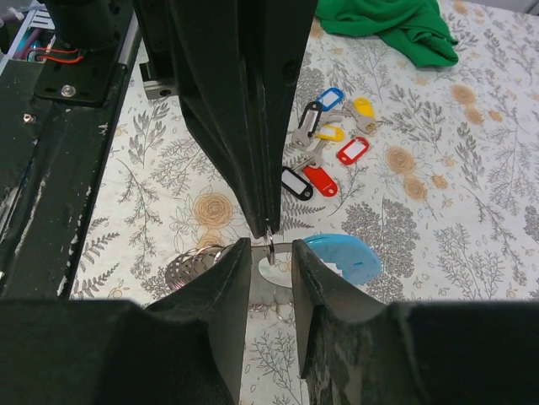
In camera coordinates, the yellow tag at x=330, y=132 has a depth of 402 millimetres.
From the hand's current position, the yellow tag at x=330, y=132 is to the right.
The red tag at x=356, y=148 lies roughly 284 millimetres from the fingertips.
